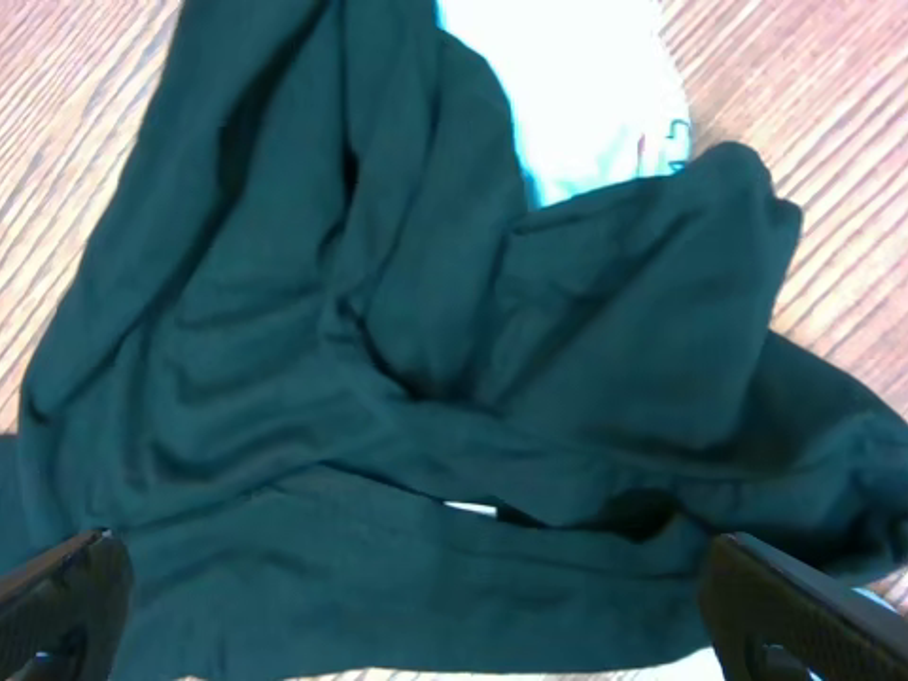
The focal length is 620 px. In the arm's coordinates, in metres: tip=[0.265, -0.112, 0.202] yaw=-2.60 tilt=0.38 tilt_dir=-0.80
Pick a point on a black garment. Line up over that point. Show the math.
Black garment: pixel (354, 347)
Spot straight below the gripper: (453, 385)
Error right in the picture ≈ -0.047 m
Error up in the picture ≈ 0.018 m
Picture right, in the arm's axes = (cos(yaw), sin(yaw)) = (cos(-2.60), sin(-2.60)) = (-0.857, -0.516)
Picture up, in the arm's axes = (-sin(yaw), cos(yaw)) = (0.516, -0.857)
Move = error right × picture right + error up × picture up = -0.047 × (-0.857, -0.516) + 0.018 × (0.516, -0.857) = (0.050, 0.009) m
Target = tip + move = (0.265, -0.112) + (0.050, 0.009) = (0.315, -0.103) m
Distance to move = √(0.050² + 0.009²) = 0.051 m
Lined up before moving (within 0.02 m)? 0.051 ≥ 0.02, so no
